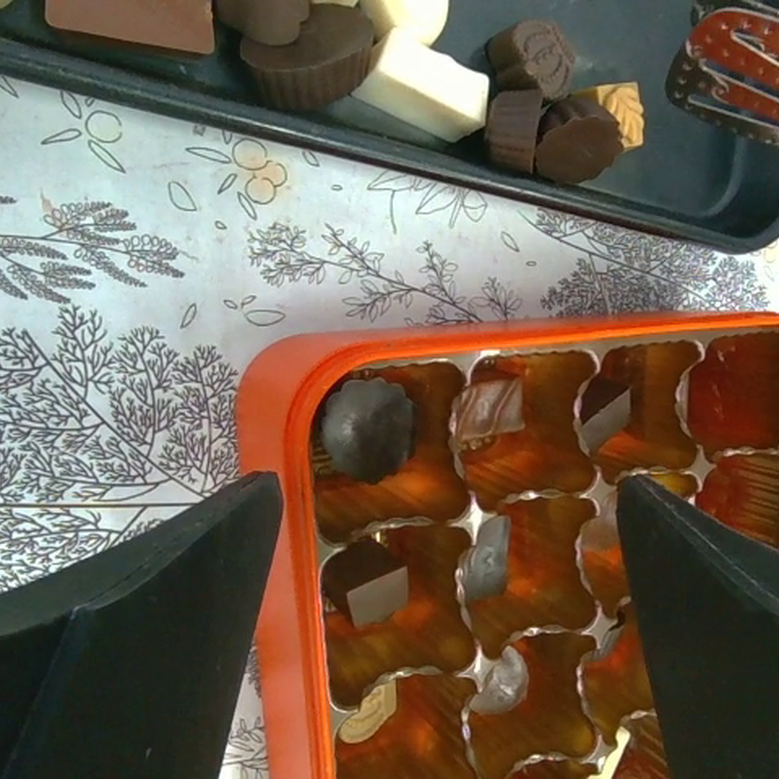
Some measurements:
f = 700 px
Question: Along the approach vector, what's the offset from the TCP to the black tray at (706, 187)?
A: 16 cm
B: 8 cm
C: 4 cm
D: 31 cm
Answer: A

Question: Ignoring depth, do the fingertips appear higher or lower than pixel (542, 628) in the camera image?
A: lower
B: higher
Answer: B

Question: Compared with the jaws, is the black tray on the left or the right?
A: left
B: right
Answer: B

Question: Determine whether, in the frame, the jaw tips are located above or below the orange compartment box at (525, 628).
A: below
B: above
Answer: B

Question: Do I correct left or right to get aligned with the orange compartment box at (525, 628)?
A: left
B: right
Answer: B

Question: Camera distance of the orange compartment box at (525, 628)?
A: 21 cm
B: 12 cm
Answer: A

